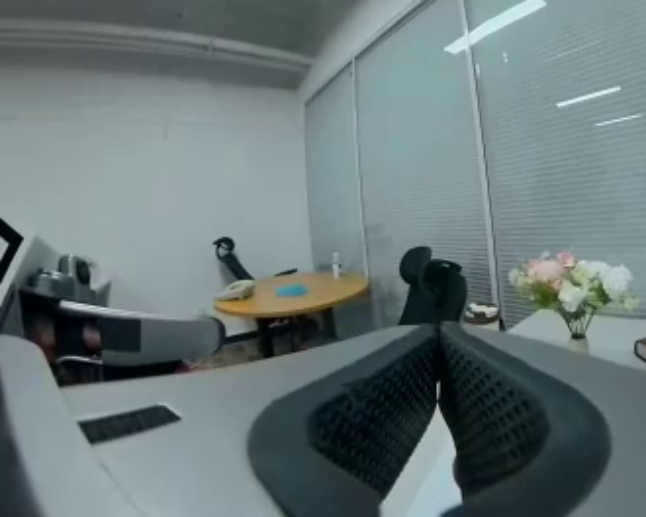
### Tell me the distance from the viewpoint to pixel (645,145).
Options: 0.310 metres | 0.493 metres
0.493 metres

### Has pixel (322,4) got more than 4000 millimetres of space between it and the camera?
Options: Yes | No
No

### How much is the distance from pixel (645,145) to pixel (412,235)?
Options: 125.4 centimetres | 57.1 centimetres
125.4 centimetres

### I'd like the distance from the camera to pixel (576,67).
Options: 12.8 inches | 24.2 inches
24.2 inches

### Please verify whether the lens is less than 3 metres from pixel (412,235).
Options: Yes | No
Yes

